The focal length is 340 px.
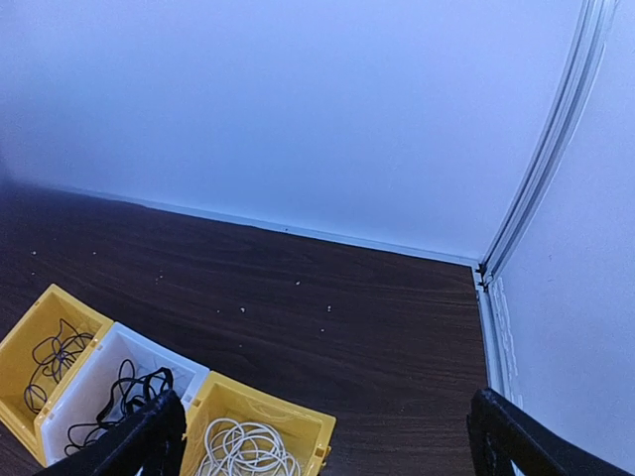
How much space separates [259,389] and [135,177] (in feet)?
1.498

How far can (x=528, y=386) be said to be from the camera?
351 millimetres

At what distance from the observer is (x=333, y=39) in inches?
14.58

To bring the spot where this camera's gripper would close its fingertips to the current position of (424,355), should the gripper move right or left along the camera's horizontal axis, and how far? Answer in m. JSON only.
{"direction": "right", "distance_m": 0.127}

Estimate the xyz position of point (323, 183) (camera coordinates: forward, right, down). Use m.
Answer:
(0.510, 0.003, -0.079)

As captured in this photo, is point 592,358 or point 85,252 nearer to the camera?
point 592,358

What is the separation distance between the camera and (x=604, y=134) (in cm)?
28.1

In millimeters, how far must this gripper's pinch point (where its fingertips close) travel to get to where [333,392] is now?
285

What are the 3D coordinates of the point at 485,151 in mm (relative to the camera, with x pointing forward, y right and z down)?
(426, 230, -119)

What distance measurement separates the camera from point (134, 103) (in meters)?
0.467

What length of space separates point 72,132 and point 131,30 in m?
0.269

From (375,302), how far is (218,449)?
27.5 centimetres

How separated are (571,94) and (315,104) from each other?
349 mm

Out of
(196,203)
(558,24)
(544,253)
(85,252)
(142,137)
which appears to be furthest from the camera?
(196,203)

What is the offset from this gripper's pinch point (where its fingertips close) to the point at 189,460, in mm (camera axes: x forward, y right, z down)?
(148, -122, 148)

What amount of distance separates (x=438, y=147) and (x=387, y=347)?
277mm

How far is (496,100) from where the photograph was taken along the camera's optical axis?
14.85 inches

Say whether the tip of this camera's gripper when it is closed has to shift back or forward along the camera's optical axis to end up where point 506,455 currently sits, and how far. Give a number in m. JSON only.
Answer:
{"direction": "back", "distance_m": 0.020}

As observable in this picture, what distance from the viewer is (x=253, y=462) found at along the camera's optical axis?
0.272 m

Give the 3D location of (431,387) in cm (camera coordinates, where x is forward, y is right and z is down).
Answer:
(36.0, 13.0, 18.0)

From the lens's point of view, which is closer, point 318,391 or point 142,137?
point 318,391

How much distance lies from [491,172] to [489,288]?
0.190 meters

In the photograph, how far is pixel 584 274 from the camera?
0.974 ft

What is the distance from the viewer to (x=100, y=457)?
0.052 meters

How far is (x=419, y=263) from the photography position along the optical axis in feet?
1.694

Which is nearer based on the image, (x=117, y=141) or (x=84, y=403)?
(x=84, y=403)

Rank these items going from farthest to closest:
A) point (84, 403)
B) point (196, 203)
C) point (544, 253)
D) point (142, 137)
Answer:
point (196, 203)
point (142, 137)
point (544, 253)
point (84, 403)
